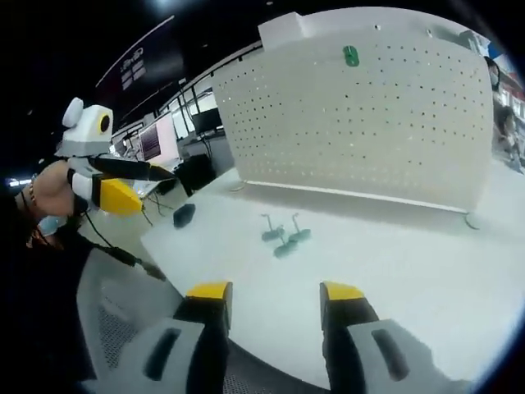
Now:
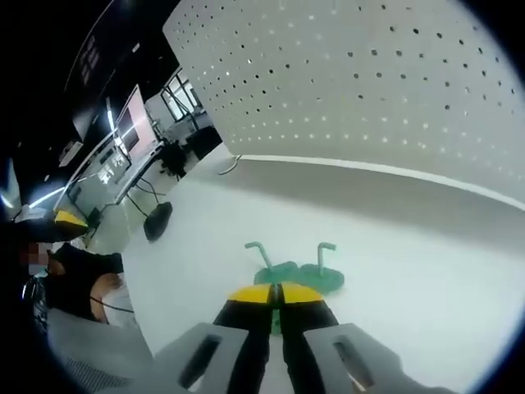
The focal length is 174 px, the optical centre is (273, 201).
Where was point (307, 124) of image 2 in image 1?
[293, 165]
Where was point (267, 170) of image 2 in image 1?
[267, 190]
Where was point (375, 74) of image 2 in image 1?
[329, 142]
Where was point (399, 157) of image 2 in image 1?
[341, 184]
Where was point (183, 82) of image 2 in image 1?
[182, 104]
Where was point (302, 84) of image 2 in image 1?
[293, 144]
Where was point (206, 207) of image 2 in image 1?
[225, 208]
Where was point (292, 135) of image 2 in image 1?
[284, 170]
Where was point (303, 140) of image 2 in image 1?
[290, 174]
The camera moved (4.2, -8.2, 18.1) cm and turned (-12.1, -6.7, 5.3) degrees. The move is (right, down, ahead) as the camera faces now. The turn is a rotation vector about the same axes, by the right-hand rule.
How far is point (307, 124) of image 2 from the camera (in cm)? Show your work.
In image 1: (293, 165)
Lens distortion: too large to triangulate
Estimated depth ≈ 21.6 cm
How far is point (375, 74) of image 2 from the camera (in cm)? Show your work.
In image 1: (329, 142)
Lens distortion: too large to triangulate
Estimated depth ≈ 11.5 cm
